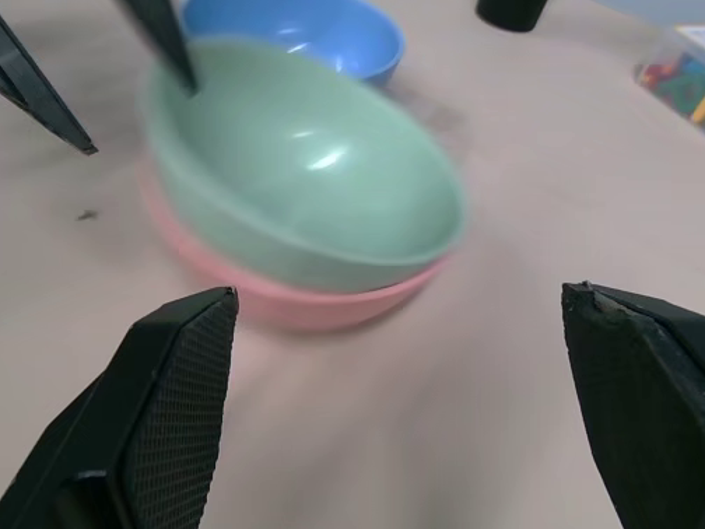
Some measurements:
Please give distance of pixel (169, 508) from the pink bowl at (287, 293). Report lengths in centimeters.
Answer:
About 12.7 centimeters
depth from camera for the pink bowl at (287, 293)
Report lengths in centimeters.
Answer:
About 19.4 centimeters
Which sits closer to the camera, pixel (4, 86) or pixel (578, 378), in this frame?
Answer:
Pixel (578, 378)
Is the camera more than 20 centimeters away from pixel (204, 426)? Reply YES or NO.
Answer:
NO
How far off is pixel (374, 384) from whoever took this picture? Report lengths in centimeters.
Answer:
About 23.8 centimeters
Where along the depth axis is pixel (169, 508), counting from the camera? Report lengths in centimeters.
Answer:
About 6.9 centimeters
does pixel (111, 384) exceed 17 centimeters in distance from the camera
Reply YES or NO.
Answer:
NO
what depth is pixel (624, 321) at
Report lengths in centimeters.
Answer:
About 7.8 centimeters
